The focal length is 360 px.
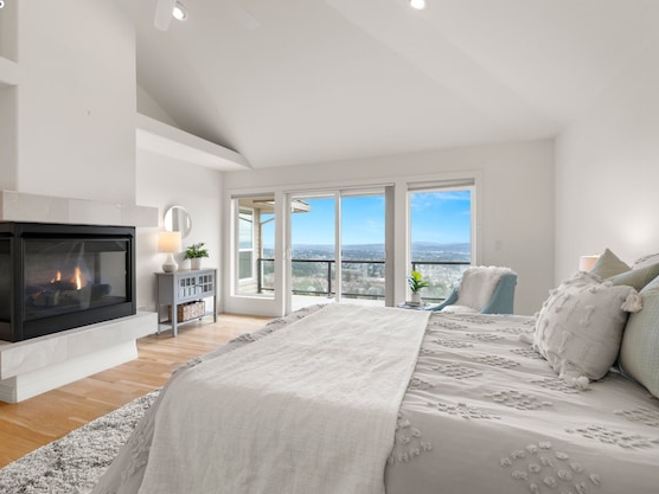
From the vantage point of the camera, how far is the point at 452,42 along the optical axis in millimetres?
2844

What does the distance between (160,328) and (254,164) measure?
2.69 m

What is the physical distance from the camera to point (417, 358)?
145 cm

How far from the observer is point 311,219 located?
5588 millimetres

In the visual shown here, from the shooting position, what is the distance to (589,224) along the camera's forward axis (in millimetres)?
3085

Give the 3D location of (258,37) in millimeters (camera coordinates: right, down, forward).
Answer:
(-694, -2064, 3530)

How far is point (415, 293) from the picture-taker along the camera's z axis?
3.90 metres

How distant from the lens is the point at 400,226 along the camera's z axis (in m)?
4.81

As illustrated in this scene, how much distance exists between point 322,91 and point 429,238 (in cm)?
231

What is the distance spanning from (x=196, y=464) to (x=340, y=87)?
147 inches

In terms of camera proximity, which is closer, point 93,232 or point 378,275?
point 93,232

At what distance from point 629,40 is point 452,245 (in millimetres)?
2887

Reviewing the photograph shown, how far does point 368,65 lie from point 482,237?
7.86ft

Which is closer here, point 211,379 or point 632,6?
point 211,379

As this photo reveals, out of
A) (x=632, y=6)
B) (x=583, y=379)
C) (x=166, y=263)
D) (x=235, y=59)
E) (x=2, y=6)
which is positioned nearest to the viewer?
(x=583, y=379)

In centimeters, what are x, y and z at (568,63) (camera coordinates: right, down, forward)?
(173, -133, 260)

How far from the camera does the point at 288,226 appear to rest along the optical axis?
5.61m

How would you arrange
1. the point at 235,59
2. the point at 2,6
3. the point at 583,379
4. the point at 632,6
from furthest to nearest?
the point at 235,59 > the point at 2,6 > the point at 632,6 > the point at 583,379

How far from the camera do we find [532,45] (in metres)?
2.53

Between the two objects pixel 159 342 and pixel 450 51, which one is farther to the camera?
pixel 159 342

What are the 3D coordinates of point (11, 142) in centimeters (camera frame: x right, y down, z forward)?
(-234, -77, 264)

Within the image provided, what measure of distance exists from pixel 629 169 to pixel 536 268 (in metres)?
1.97

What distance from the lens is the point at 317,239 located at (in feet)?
18.2
